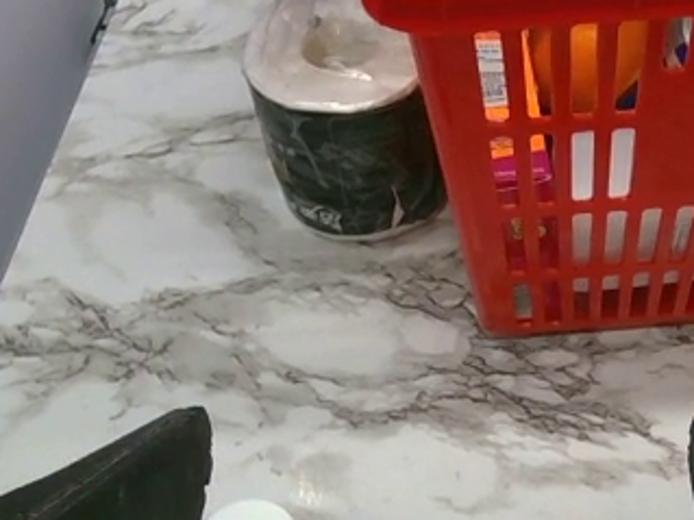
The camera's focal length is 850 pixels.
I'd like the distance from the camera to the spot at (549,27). ~0.255 meters.
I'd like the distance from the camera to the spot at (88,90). ~0.624 meters.
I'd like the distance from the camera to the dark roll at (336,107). ~0.422 meters.
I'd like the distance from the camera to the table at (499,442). ~0.406 meters.
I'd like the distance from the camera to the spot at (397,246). ~0.495 meters.
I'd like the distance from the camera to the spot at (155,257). ~0.518 meters.
